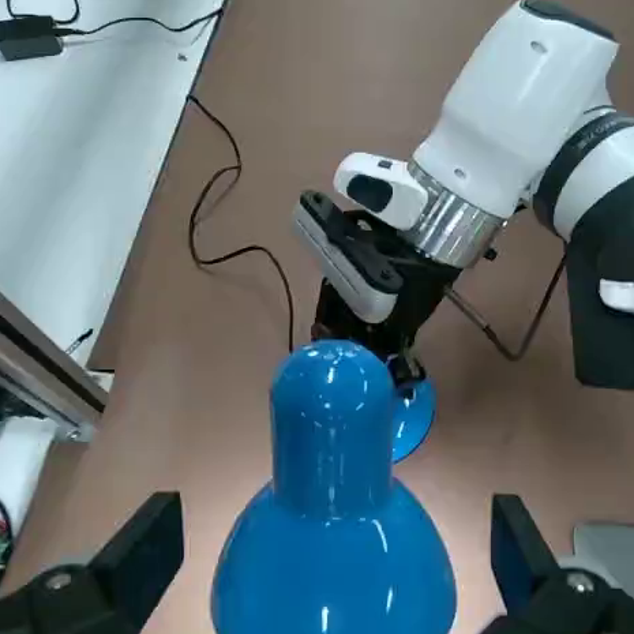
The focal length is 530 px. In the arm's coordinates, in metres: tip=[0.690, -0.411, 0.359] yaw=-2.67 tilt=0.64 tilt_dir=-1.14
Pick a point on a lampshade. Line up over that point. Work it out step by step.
Lampshade: at (334, 543)
Where the gripper would land: (341, 509)
Gap right in the image ≈ -0.003 m
Gap up in the image ≈ -0.010 m
Image right, in the arm's axes = (cos(yaw), sin(yaw)) = (cos(-2.67), sin(-2.67)) = (-0.891, -0.454)
Image up, in the arm's axes = (-sin(yaw), cos(yaw)) = (0.454, -0.891)
Move = gap right × image right + gap up × image up = -0.003 × (-0.891, -0.454) + (-0.010) × (0.454, -0.891) = (-0.002, 0.010) m
Goal = tip + move = (0.690, -0.411) + (-0.002, 0.010) = (0.688, -0.401) m
Length of the move = √((-0.002)² + 0.010²) = 0.010 m
Lined up before moving (within 0.02 m)? 0.010 < 0.02, so yes
